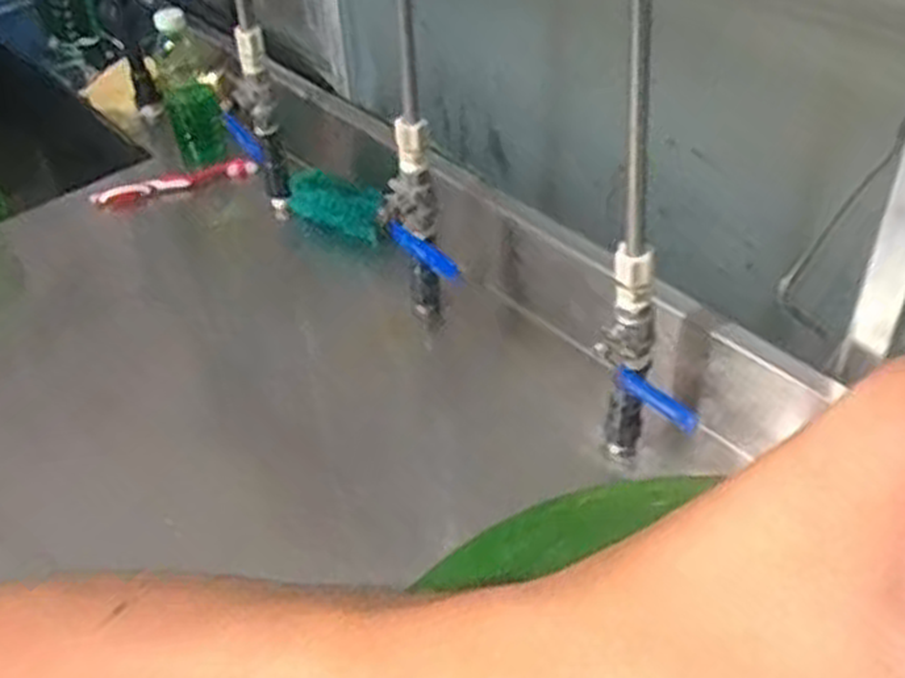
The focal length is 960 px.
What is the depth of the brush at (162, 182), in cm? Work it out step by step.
Edges: (91, 203), (257, 164)
Physical size parallel to the image plane ≈ 19.7 cm
Apparent size = sqrt((257 - 91)^2 + (203 - 164)^2) = 171 px
Distance = focal length * physical size / apparent size = 960 * 19.7 / 171 = 110.6 cm
